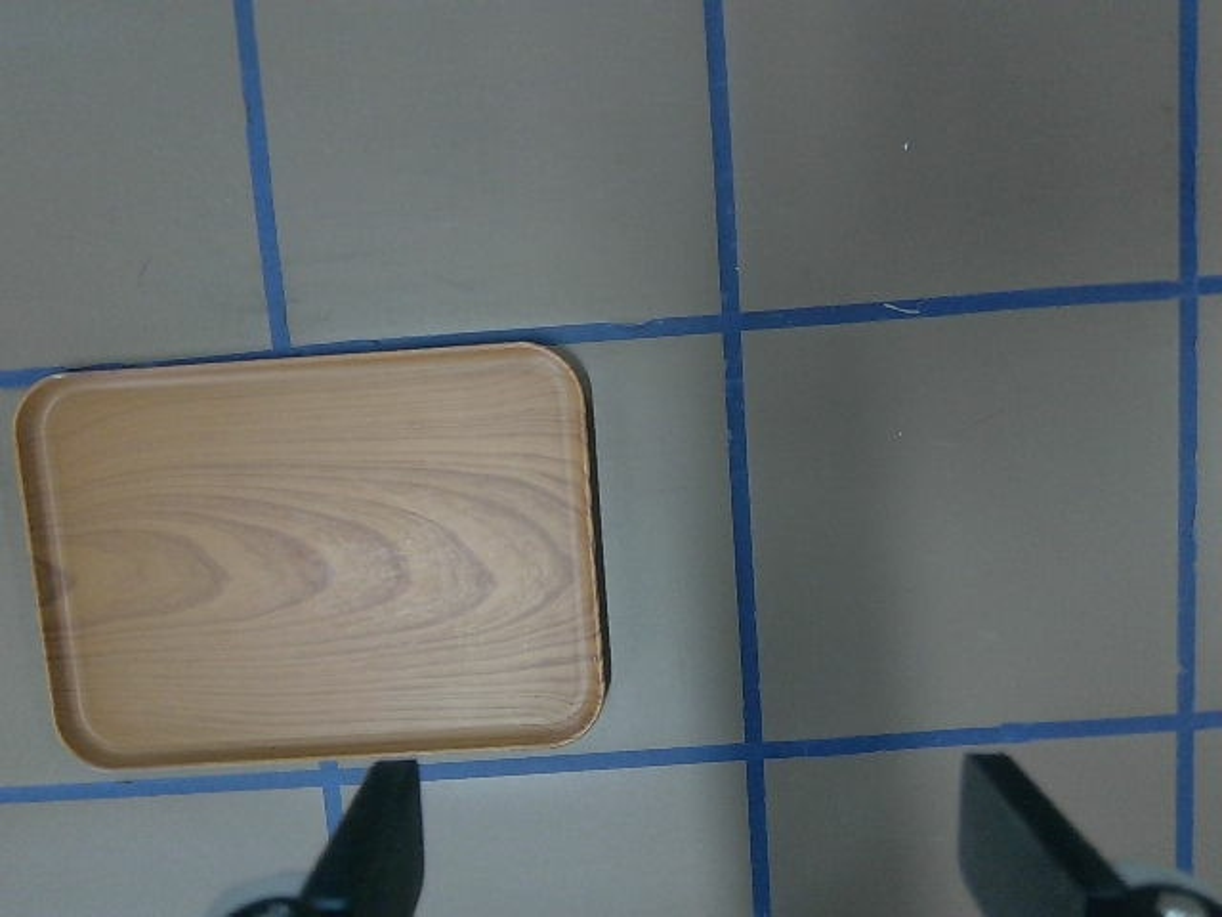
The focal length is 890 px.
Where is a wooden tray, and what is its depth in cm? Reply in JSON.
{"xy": [316, 554], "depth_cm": 49.3}
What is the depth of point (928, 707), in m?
0.499
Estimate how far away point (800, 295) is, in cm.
47.4
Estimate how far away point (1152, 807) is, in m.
0.504
